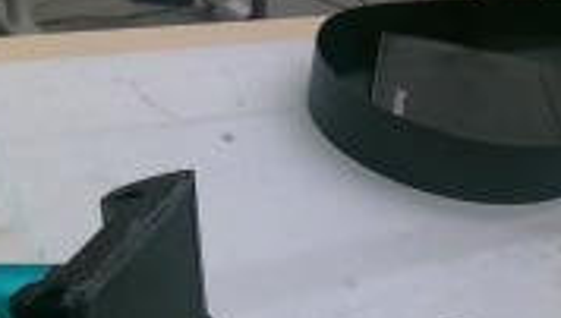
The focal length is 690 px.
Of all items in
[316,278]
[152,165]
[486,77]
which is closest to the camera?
[316,278]

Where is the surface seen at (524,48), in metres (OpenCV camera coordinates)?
(0.162, -0.073, 0.442)

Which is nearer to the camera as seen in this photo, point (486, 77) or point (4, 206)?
point (4, 206)

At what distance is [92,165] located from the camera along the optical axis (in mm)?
281

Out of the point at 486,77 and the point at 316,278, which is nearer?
the point at 316,278

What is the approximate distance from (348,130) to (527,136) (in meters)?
0.09

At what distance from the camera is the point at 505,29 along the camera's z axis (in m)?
0.45

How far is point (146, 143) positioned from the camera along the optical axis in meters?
0.30

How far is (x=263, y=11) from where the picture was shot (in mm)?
1287

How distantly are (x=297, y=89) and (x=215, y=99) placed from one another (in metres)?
0.04

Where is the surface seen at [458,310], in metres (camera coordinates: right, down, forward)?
(0.061, 0.052, 0.227)

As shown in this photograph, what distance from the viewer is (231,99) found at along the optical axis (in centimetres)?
34.1

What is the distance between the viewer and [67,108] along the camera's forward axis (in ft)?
1.04

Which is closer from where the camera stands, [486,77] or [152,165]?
[152,165]

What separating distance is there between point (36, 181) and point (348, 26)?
183mm

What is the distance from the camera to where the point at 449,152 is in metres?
0.28

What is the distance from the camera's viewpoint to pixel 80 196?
26.3 cm

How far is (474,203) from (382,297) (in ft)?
0.26

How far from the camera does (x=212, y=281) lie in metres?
0.23

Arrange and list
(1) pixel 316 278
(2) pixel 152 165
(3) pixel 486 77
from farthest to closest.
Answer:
(3) pixel 486 77
(2) pixel 152 165
(1) pixel 316 278

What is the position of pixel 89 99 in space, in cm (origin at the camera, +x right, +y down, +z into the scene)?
(-8.4, -2.6, 32.6)

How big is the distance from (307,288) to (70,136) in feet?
0.41

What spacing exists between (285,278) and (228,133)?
0.10m
